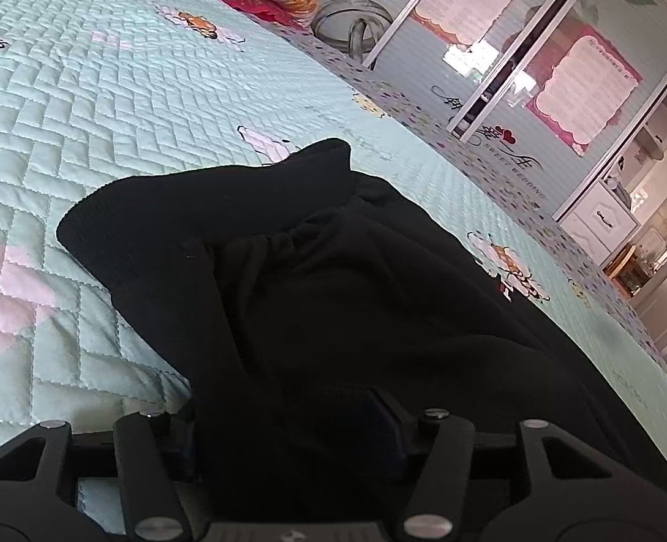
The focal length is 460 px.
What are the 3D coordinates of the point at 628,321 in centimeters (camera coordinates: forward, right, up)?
(115.7, 89.3, -14.3)

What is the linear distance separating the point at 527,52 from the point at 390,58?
764 millimetres

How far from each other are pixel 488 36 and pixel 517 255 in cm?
199.6

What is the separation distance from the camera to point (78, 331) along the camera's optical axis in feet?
0.424

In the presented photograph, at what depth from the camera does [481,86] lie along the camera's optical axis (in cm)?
224.9

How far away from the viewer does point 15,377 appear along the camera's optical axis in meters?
0.102

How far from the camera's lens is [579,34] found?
6.424 feet

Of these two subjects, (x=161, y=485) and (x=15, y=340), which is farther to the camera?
(x=15, y=340)

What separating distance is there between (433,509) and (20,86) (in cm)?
28.7

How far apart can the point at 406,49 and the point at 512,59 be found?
1.925 feet

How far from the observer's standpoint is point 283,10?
1.322 m

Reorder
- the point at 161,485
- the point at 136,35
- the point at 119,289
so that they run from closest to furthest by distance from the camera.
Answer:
the point at 161,485
the point at 119,289
the point at 136,35

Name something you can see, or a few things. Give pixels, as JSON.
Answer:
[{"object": "black garment", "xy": [361, 311]}]

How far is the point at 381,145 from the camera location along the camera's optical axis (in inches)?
25.63

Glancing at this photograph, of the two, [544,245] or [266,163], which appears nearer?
[266,163]

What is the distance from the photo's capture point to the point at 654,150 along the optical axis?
228.4 cm

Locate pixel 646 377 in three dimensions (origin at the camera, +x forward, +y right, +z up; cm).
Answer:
(75.4, 64.8, -20.9)

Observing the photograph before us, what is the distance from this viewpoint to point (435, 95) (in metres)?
2.341
